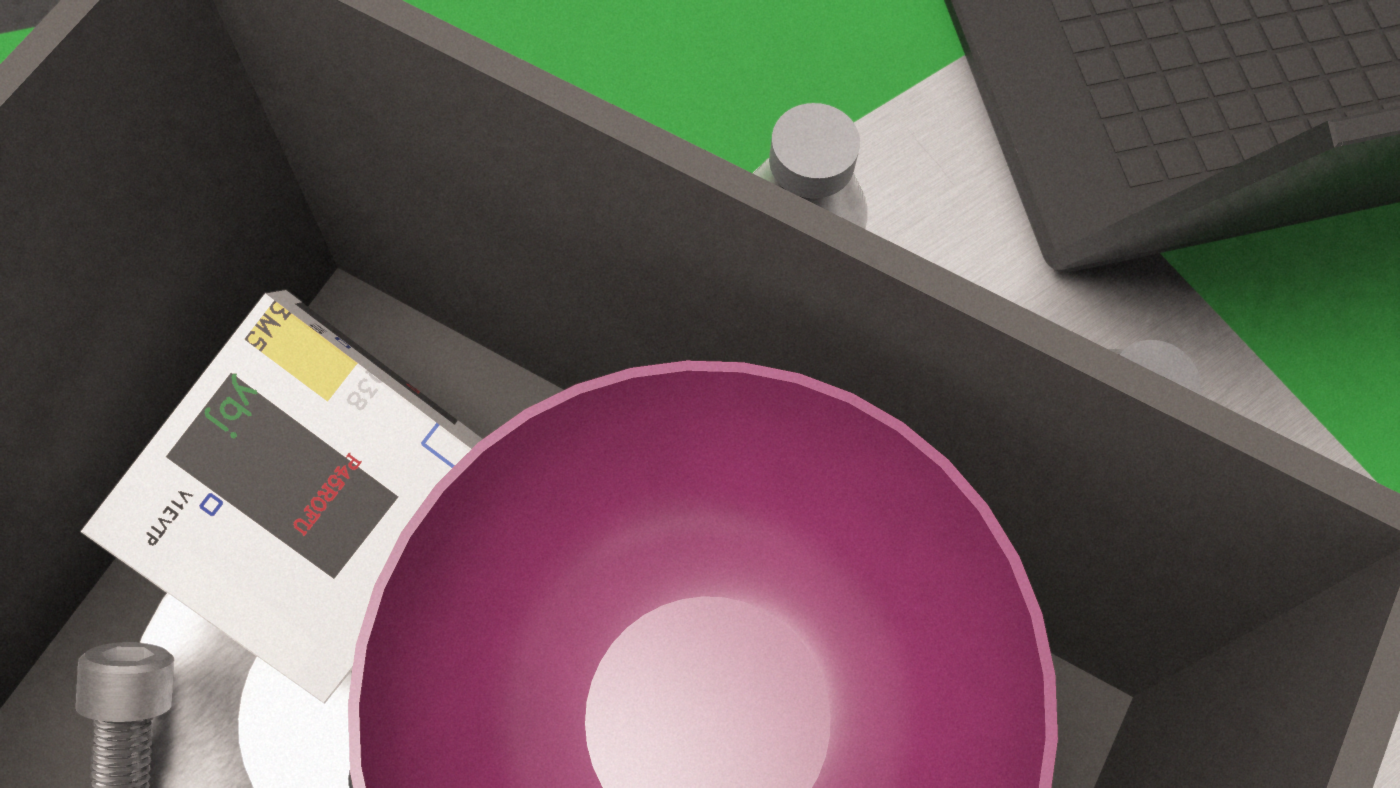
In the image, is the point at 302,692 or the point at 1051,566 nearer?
the point at 1051,566

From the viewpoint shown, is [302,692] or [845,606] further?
[302,692]

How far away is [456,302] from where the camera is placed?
0.554 meters

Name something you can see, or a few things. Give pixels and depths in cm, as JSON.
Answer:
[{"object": "box", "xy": [282, 490], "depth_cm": 45.9}]

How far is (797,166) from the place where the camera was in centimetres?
45.1

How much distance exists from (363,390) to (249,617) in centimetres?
8.8

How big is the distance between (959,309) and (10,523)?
13.17 inches

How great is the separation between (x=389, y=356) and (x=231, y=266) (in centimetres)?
8.5

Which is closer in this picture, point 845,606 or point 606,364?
point 845,606

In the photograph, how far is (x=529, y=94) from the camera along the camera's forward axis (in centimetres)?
37.6

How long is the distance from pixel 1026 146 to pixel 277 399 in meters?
0.356

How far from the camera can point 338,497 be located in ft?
1.512

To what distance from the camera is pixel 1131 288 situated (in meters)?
0.607

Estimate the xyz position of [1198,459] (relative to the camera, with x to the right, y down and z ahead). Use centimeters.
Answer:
(13.1, 1.7, 35.4)

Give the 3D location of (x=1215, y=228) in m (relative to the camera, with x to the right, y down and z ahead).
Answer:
(0.216, -0.069, 0.563)

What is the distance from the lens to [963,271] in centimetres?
60.8

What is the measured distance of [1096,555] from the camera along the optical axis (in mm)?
438

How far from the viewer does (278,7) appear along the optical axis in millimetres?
410
